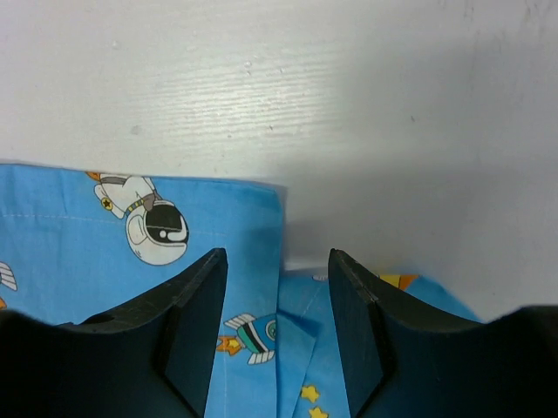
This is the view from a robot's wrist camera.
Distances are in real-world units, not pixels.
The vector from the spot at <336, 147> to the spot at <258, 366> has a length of 11.9 centimetres.
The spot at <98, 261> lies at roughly 18.5 centimetres from the camera.
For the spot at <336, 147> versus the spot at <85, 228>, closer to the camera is the spot at <336, 147>.
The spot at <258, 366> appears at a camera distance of 17.9 centimetres.
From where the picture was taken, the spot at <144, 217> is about 17.2 centimetres away.
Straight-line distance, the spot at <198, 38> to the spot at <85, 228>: 11.4 centimetres.
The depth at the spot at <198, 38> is 14.6 centimetres.
